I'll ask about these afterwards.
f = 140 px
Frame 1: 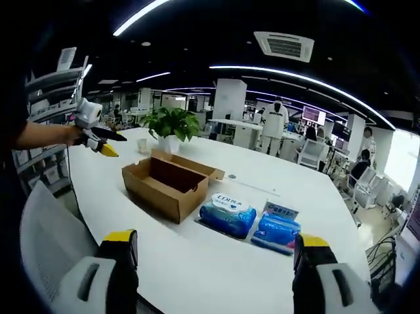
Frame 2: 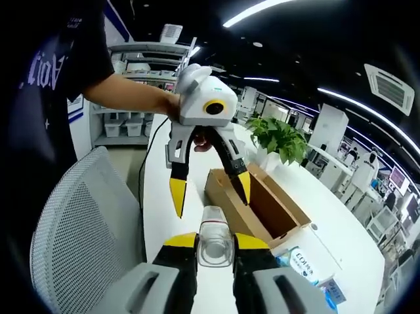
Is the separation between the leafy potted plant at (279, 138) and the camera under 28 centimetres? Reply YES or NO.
NO
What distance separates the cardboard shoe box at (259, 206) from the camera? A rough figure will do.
roughly 44 centimetres
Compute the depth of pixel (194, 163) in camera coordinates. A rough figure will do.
roughly 64 centimetres
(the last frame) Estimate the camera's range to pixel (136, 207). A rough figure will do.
roughly 32 centimetres
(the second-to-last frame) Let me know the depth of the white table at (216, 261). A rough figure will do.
roughly 27 centimetres
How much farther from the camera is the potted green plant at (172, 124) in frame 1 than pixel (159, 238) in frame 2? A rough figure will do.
46 centimetres
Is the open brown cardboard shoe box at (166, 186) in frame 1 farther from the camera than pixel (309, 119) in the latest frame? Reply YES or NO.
NO
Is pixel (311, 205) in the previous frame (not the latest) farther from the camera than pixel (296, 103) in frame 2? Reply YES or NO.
NO
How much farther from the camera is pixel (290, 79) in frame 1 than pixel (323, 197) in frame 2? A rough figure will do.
312 centimetres
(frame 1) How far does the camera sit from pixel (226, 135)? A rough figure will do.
roughly 464 centimetres
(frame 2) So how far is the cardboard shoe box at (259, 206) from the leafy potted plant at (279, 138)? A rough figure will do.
roughly 40 centimetres
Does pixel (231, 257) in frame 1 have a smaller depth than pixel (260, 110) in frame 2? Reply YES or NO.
YES
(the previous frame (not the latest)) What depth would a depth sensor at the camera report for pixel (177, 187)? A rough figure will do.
roughly 52 centimetres
